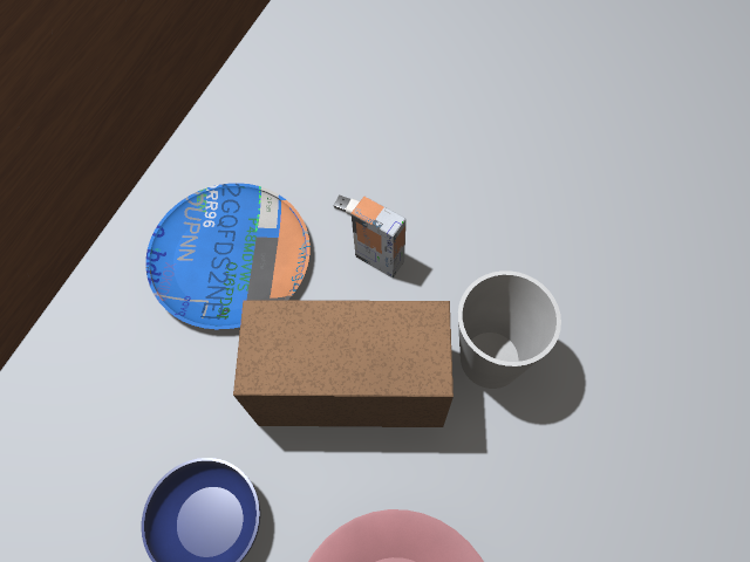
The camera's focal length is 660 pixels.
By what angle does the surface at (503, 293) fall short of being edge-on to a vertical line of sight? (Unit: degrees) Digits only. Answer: 7
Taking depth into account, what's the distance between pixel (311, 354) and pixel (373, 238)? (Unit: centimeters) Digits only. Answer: 12
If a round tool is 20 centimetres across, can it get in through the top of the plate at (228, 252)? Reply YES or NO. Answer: NO
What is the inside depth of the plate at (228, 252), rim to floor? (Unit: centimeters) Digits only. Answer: 1
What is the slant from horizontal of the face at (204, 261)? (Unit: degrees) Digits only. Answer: 0
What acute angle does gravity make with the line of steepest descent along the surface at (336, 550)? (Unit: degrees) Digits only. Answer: 76
